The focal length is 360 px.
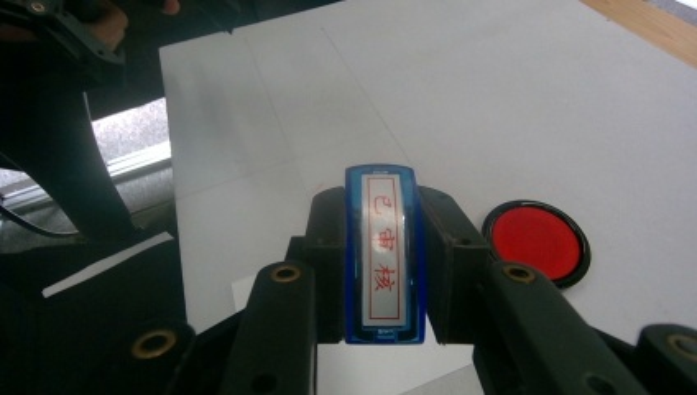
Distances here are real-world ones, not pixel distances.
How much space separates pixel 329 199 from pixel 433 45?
14.29 inches

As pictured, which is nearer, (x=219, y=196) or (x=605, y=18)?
(x=219, y=196)

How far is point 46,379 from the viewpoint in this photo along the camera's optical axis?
0.738ft

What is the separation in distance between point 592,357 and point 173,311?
0.274m

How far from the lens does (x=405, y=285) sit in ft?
0.271

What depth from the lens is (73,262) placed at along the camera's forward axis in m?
0.313

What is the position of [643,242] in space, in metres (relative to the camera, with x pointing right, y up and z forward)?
(0.206, -0.032, 0.247)

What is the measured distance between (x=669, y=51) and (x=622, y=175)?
0.196 metres

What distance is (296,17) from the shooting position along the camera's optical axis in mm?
465

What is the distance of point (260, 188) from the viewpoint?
0.307 metres

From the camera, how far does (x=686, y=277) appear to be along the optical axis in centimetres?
23.1

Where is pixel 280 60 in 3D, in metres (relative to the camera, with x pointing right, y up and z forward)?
(-0.078, 0.158, 0.413)

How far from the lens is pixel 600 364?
0.049m

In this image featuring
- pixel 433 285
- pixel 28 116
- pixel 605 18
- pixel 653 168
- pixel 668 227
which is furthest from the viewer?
pixel 605 18

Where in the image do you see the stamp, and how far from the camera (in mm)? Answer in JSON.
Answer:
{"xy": [383, 254], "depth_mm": 84}

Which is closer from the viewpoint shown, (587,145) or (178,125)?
(587,145)

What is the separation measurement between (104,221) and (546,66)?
21.98 inches

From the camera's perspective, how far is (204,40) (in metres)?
0.453
